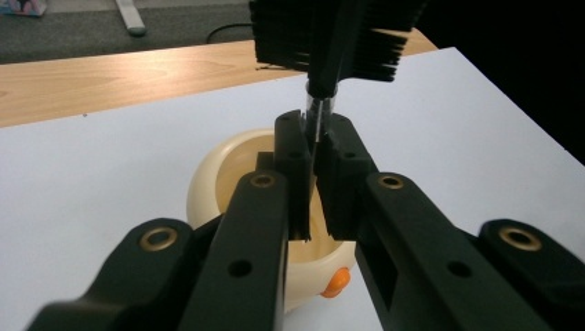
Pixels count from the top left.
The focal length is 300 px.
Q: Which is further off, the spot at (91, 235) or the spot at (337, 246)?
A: the spot at (91, 235)
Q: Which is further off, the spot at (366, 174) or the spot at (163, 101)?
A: the spot at (163, 101)
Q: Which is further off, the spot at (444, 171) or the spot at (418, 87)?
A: the spot at (418, 87)
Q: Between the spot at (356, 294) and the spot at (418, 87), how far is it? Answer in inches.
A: ~12.9 inches
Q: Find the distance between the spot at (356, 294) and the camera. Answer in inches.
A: ~9.5 inches
